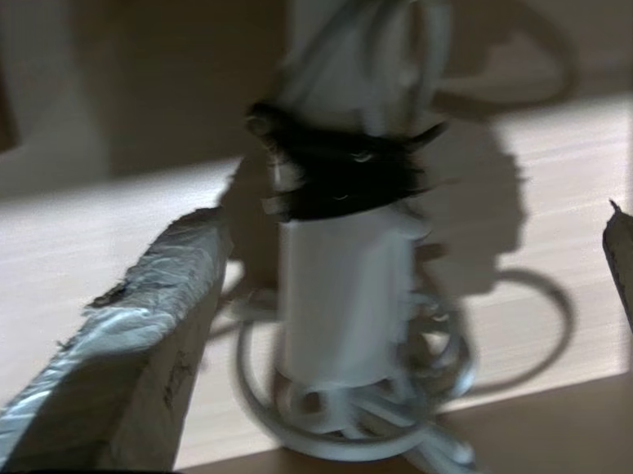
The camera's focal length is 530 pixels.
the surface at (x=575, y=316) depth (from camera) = 23.3 cm
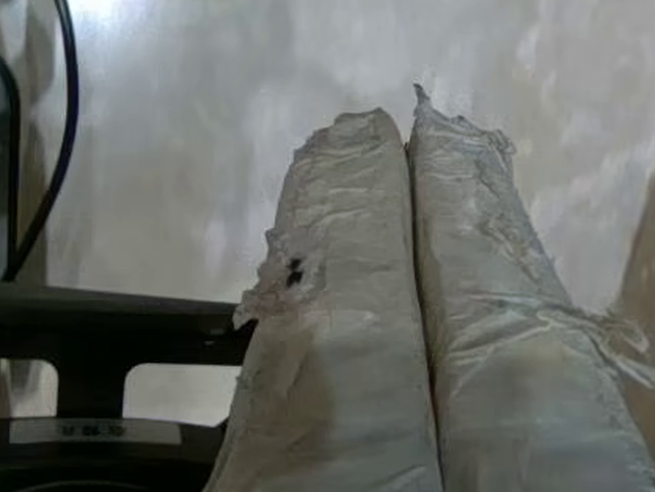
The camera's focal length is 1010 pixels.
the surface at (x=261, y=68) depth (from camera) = 69.5 cm
